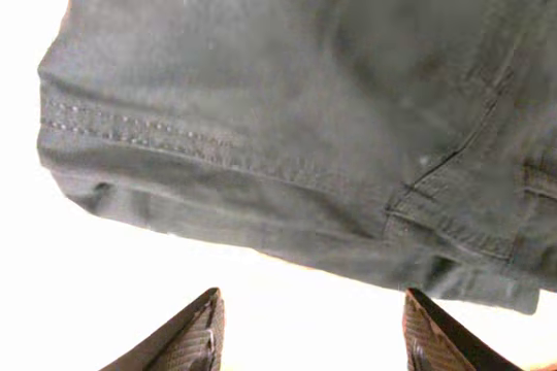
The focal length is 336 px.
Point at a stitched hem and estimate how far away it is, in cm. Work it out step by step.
Pixel: (141, 135)
Opposite edges: (41, 107), (389, 191)
Size in the image = √((389 − 41)² + (191 − 107)²) = 358 px
Actual size ≈ 17.1 cm
Depth = focal length × actual size ÷ size in the image = 336 × 17.1 ÷ 358 = 16.0 cm
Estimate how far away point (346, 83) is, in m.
0.163
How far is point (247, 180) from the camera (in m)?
0.172
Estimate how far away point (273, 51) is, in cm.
14.8
